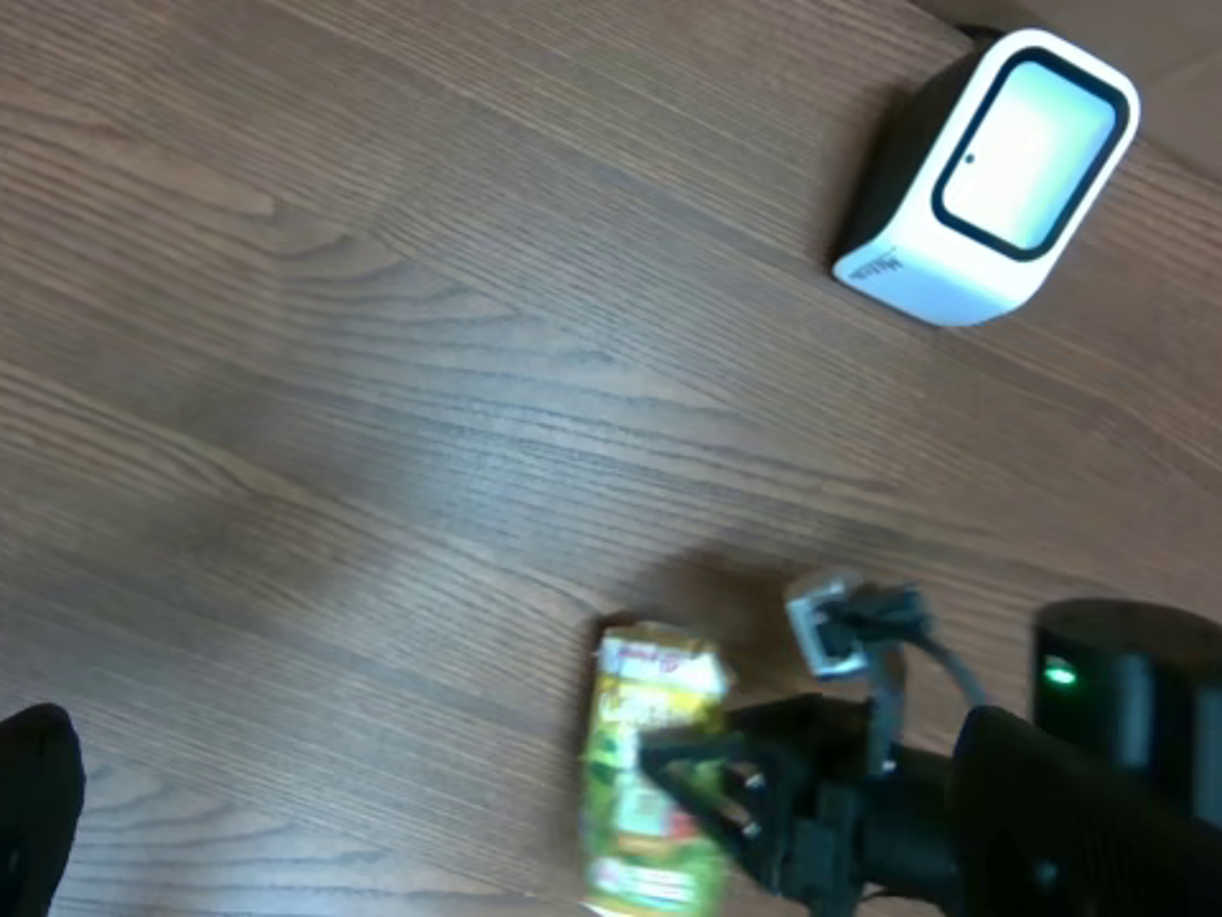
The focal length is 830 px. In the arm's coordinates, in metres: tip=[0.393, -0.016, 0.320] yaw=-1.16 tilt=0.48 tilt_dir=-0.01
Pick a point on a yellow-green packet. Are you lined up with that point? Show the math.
Yellow-green packet: pixel (658, 867)
Going straight down, the gripper lands at: (362, 516)
Gap right in the image ~ 0.128 m
Gap up in the image ~ -0.154 m
Image right, in the arm's axes = (cos(yaw), sin(yaw)) = (cos(-1.16), sin(-1.16)) = (0.399, -0.917)
Image up, in the arm's axes = (-sin(yaw), cos(yaw)) = (0.917, 0.399)
Move = gap right * image right + gap up * image up = 0.128 * (0.399, -0.917) + (-0.154) * (0.917, 0.399) = (-0.090, -0.179) m
Goal = tip + move = (0.393, -0.016) + (-0.090, -0.179) = (0.303, -0.195) m
Distance to move = sqrt((-0.090)**2 + (-0.179)**2) = 0.200 m
Lined up (within 0.02 m)? 0.200 >= 0.02, so no
